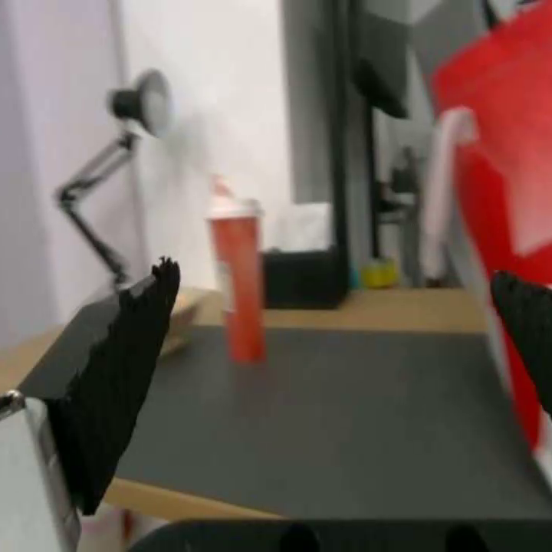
Q: How wide is the tall red cup where the fingers would close on it? Tell me briefly.
A: 6 centimeters or so.
Q: Say the depth of the tall red cup. Tell me briefly.
A: 54 centimeters from the camera.
